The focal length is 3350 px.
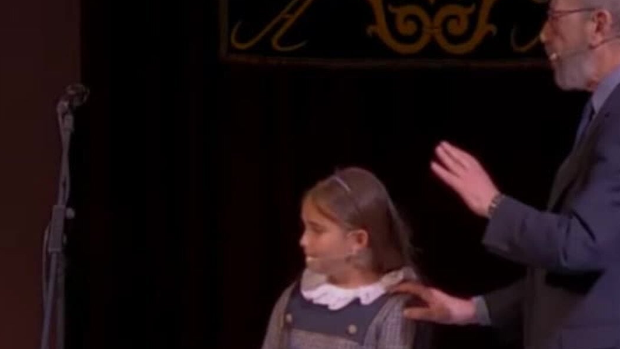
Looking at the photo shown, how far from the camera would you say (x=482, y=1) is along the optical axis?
1031 centimetres

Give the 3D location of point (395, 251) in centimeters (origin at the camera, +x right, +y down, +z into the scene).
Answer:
(16, 14, 618)

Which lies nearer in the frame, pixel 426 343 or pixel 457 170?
pixel 457 170

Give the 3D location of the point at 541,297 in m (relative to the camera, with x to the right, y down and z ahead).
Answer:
(0.37, 0.19, 5.30)

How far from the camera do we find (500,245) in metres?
5.11

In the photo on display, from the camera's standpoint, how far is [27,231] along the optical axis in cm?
1012

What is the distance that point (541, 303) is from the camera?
5.30 meters

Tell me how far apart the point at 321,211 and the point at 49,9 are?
4119 mm

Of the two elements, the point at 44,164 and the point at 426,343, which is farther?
the point at 44,164

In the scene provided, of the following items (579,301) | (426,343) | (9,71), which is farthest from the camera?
(9,71)

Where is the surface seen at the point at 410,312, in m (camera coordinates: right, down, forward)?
(0.17, 0.24, 5.79)

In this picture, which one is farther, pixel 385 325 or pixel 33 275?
pixel 33 275

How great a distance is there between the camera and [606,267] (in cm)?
507

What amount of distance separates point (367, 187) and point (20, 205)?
13.4 feet

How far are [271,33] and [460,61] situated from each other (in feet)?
1.97

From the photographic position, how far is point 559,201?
17.6 feet

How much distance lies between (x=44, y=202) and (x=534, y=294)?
4907 millimetres

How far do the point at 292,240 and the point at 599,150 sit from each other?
5753 millimetres

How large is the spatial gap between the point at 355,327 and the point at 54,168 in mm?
4228

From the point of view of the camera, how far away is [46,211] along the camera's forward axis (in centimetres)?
1016

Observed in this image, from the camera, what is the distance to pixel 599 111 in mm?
5256

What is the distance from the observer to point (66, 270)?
1017 cm

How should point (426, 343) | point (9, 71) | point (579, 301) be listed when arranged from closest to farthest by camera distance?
point (579, 301) → point (426, 343) → point (9, 71)
